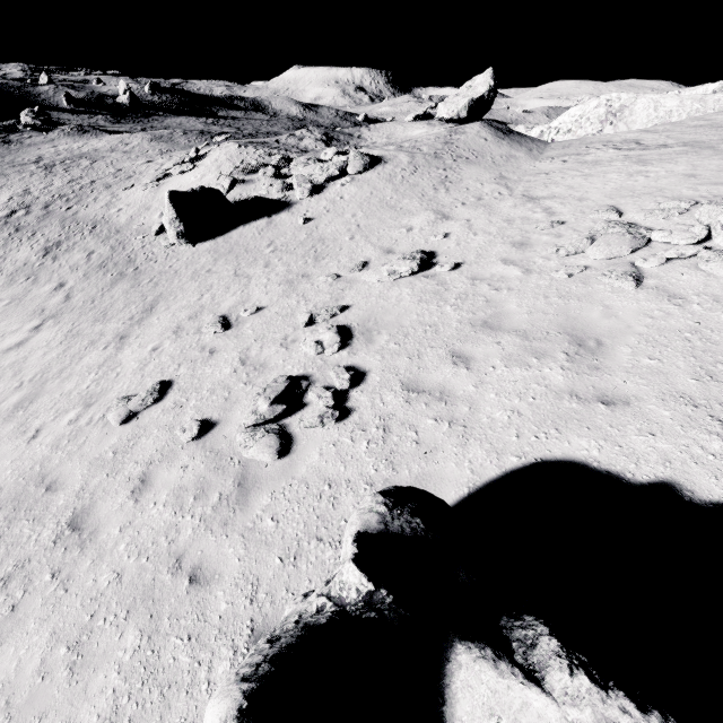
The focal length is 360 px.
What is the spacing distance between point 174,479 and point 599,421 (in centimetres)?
663

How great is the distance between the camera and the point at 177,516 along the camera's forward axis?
18.1ft

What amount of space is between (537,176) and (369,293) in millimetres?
10917

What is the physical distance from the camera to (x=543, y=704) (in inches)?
60.1

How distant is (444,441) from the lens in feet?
17.6

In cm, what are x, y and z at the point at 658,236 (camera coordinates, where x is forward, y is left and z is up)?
(797, -654, 275)

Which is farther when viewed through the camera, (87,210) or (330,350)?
(87,210)

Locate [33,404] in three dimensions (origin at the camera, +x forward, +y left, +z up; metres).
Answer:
(9.32, 8.46, -1.12)

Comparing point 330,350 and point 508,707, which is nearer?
point 508,707

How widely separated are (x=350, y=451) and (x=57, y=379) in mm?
9566

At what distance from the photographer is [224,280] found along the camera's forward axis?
13078mm

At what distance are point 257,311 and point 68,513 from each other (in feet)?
20.6

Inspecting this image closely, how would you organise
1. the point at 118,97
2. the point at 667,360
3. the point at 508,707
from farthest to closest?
the point at 118,97, the point at 667,360, the point at 508,707

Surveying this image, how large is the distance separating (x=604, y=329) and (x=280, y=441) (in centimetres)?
591

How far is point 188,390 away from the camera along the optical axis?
8.23m

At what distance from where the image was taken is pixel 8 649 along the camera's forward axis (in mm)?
4543

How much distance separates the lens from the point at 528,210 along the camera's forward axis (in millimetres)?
12031

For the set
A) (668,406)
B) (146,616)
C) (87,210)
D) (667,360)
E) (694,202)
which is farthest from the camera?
(87,210)

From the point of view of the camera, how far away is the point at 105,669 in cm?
407

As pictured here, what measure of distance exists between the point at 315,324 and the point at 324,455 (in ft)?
13.9

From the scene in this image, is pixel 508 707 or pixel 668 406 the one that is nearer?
pixel 508 707

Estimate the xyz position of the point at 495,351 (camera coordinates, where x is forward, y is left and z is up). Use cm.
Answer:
(662, -245, 18)

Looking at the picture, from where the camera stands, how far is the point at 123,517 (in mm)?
5758
